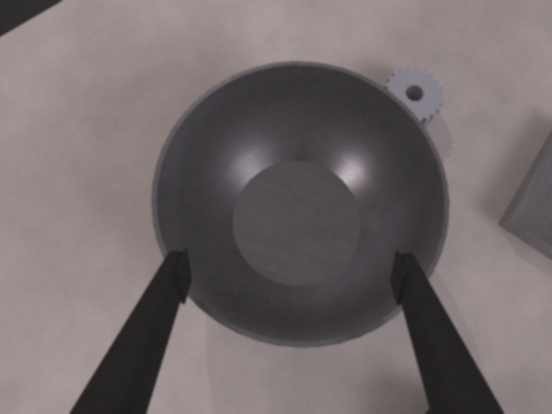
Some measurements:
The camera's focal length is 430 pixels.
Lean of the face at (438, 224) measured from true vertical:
5 degrees
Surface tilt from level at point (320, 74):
87 degrees
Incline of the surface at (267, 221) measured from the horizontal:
0 degrees
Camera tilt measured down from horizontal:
75 degrees
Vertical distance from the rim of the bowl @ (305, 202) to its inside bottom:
7 centimetres
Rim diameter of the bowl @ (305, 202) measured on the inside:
15 centimetres
